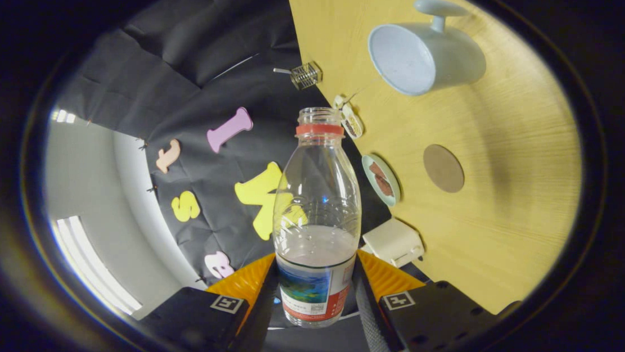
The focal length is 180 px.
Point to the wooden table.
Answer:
(510,224)

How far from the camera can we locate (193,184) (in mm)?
938

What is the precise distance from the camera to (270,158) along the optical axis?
2.761 feet

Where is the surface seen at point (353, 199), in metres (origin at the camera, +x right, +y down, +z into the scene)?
(0.024, 0.016, 0.108)

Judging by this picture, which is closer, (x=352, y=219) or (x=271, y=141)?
(x=352, y=219)

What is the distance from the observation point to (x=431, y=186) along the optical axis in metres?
0.372

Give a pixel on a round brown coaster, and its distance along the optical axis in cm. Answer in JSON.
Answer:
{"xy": [444, 167], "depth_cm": 29.2}

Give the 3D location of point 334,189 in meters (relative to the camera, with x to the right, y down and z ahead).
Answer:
(0.012, 0.008, 0.103)

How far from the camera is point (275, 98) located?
0.833 meters

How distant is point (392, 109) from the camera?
0.367 m

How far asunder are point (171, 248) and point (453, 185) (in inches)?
70.74

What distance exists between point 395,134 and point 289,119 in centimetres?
54.2

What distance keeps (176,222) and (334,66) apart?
4.488 ft

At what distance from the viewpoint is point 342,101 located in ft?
1.887

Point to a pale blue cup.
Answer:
(403,57)

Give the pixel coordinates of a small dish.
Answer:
[382,180]

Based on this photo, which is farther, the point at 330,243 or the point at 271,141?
the point at 271,141

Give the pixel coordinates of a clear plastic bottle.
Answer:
(316, 218)

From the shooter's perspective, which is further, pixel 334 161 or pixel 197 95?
pixel 197 95

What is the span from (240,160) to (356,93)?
0.663 m

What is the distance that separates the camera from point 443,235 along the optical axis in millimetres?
393

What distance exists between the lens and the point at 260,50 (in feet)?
2.628
